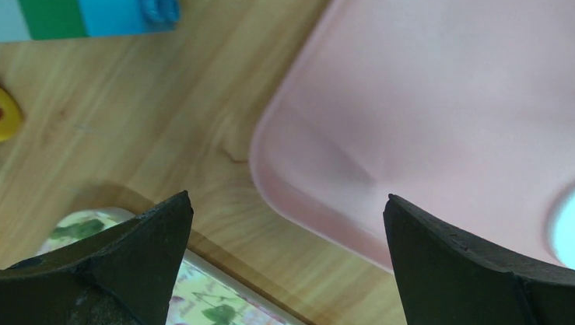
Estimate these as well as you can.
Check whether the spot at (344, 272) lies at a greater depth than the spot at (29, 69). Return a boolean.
True
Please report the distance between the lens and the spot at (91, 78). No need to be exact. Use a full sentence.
From the lens, the spot at (91, 78) is about 0.15 m away.
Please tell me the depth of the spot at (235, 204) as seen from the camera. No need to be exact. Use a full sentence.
The spot at (235, 204) lies at roughly 0.17 m from the camera.
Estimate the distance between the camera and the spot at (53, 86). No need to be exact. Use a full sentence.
The spot at (53, 86) is at a depth of 0.15 m.
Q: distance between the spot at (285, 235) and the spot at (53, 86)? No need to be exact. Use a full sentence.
The real-world distance between the spot at (285, 235) and the spot at (53, 86) is approximately 0.13 m.
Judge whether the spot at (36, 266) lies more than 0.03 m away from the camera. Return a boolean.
True
